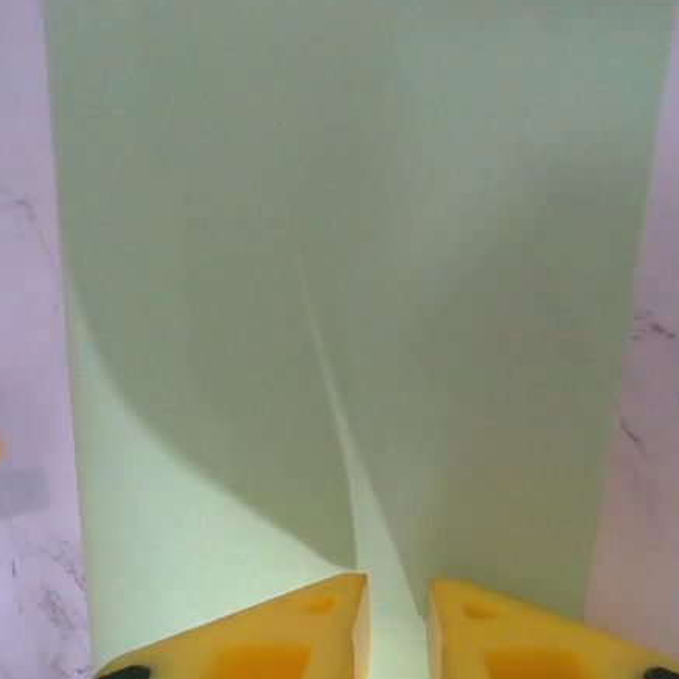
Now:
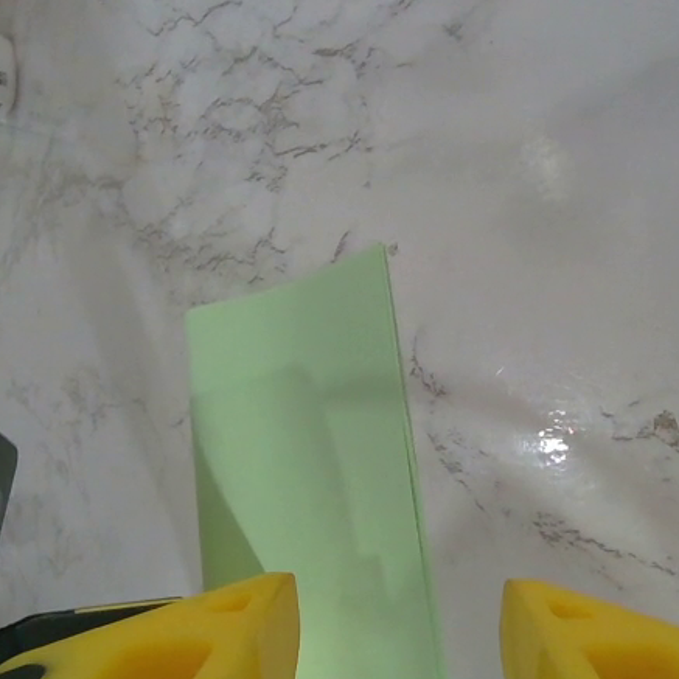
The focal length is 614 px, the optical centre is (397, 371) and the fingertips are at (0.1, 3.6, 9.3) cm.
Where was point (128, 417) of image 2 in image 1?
[9, 225]
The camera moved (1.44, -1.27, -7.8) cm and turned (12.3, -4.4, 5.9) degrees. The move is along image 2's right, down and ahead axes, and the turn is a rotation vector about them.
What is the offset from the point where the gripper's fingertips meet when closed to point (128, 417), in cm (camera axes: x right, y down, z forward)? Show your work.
In image 1: (9, 225)
Lens distortion: small
Without the rotation = (9, 225) rotated by (-12.3, 4.4, -5.9) degrees = (73, 398)
Disparity in x = 73 - 128 = -55 px
Pixels from centre = 73 - 397 = -324 px
Depth = (focal length * move right - pixels from centre * move ahead) / disparity = (614 * 1.44 - (-324) * (-7.8)) / (-55) = (884.16 - 2527.2) / (-55) = -1643.04 / (-55) = 29.9 cm
Right of the camera ~ -13.3 cm
Down from the camera ~ 2.2 cm
Offset = (right, down, depth) - fingertips = (-13.3, 2.2, 29.9) - (0.1, 3.6, 9.3) = (-13.4, -1.4, 20.6) cm
Between the fingers? no
